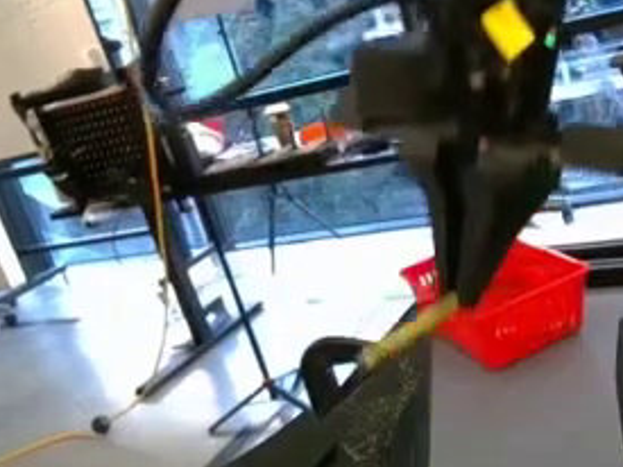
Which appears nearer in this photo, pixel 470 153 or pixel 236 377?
pixel 470 153

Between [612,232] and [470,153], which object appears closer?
[470,153]

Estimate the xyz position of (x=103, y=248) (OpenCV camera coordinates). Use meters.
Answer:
(-1.071, 0.077, 4.114)

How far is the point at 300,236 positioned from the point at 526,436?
3.366 metres

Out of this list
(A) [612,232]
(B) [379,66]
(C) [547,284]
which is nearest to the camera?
(B) [379,66]

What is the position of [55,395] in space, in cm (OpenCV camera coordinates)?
(-101.0, 65.4, 317.8)

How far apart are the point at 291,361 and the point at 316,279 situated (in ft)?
2.604

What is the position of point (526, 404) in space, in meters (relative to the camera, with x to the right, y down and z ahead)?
(0.154, 0.123, 0.508)

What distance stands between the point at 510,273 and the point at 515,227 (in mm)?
343

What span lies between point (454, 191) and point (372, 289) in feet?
9.260

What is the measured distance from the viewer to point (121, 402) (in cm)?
289.0

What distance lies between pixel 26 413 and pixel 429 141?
307.8 centimetres

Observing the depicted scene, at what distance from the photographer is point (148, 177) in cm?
237.3

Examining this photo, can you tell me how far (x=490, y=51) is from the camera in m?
0.311

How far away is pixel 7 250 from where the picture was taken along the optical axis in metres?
4.228

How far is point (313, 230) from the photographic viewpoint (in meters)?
3.803

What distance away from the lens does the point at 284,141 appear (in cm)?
245.5

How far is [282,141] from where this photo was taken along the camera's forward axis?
2.464 metres

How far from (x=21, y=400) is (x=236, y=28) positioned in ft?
6.253

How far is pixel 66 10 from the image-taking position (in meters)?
3.732

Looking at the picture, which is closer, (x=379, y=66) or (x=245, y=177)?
(x=379, y=66)

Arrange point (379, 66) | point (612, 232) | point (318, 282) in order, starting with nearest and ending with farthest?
point (379, 66) < point (612, 232) < point (318, 282)

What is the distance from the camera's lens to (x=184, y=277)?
2999mm
